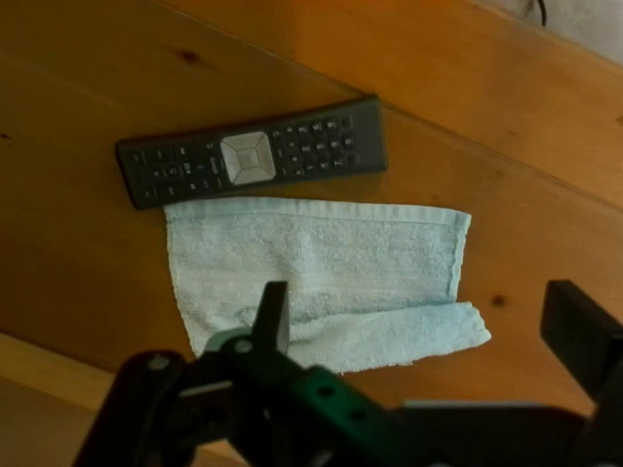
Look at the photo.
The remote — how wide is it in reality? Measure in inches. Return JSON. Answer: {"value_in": 1.8}
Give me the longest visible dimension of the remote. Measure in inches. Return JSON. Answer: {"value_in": 7.4}
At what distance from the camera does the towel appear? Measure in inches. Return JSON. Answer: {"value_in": 15.1}
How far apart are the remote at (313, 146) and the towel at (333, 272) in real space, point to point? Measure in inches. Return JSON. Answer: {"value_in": 4.3}
